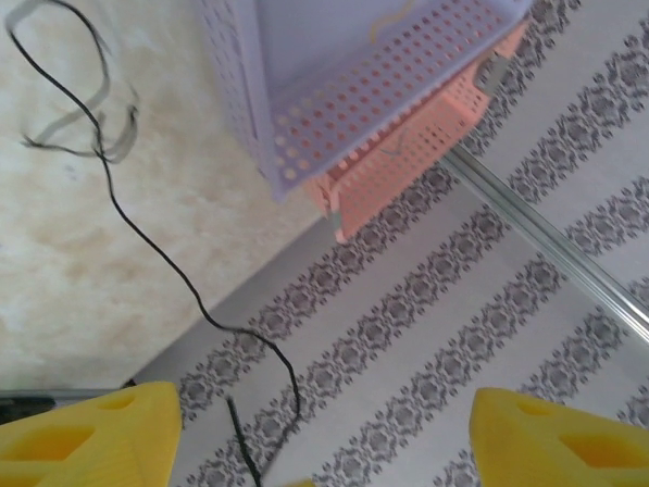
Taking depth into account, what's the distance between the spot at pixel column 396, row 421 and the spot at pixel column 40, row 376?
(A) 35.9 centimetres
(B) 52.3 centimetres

B

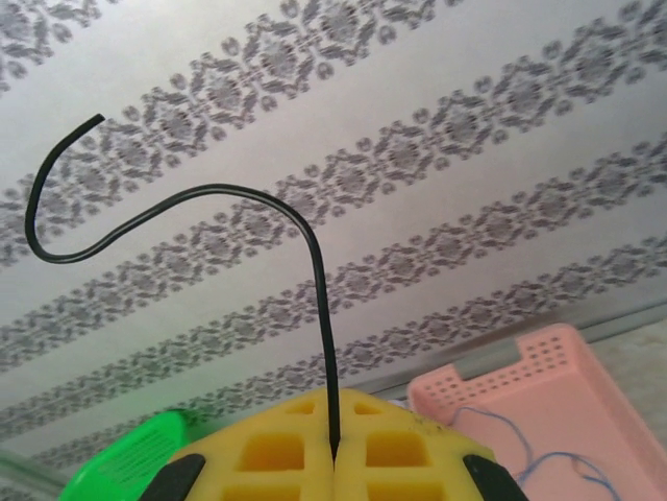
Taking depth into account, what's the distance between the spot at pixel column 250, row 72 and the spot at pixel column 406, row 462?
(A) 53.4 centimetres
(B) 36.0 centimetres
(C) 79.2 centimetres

B

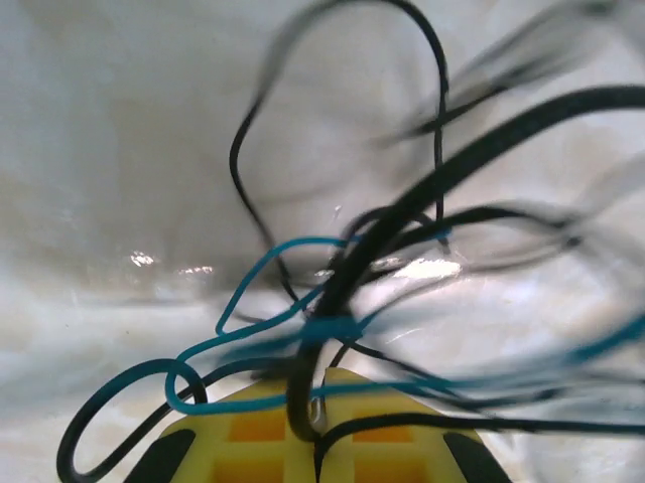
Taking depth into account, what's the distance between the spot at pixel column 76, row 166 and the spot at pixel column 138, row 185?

1.4 centimetres

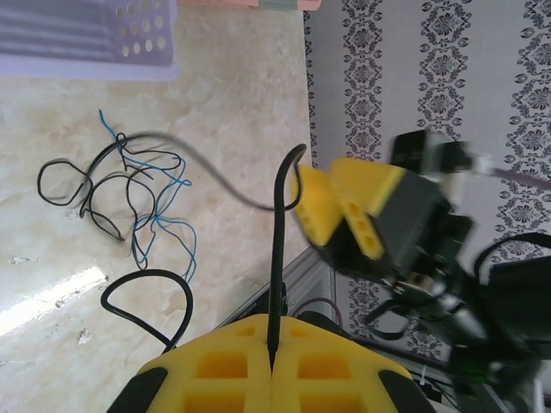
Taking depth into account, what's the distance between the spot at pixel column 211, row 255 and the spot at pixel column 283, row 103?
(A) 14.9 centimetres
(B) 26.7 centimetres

B

